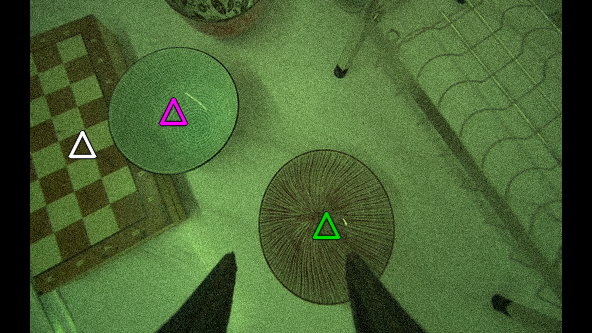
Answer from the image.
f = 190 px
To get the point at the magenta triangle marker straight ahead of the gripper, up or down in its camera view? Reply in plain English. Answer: Head up to aim at the point at the magenta triangle marker.
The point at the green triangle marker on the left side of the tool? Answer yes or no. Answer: no
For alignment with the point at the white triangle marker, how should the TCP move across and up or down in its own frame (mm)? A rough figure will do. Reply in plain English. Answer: Move the gripper 204 mm to the left and 15 mm up.
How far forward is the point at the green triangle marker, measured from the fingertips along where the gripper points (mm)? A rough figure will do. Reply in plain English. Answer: 87 mm along the approach axis.
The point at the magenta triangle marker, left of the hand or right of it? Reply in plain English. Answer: Hmm, left.
